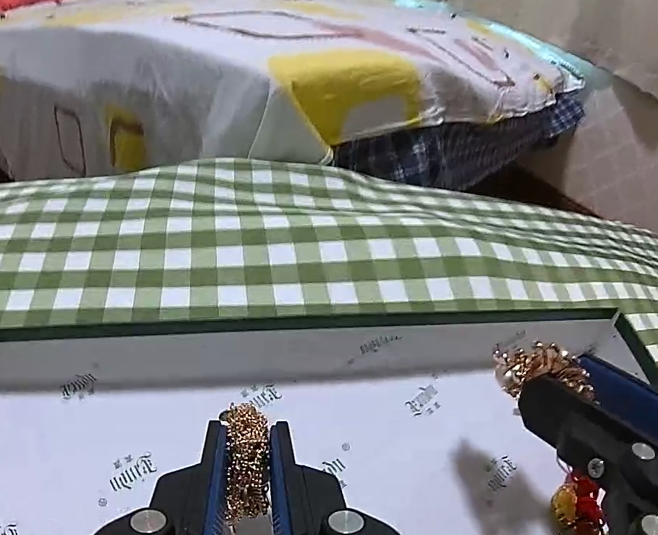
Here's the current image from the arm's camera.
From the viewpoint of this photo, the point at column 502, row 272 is 270 mm away.
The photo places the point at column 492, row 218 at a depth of 379 mm.
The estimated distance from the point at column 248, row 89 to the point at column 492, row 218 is 236 mm.
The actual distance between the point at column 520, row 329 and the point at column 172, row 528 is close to 185 mm.
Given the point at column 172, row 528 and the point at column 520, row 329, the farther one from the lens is the point at column 520, row 329.
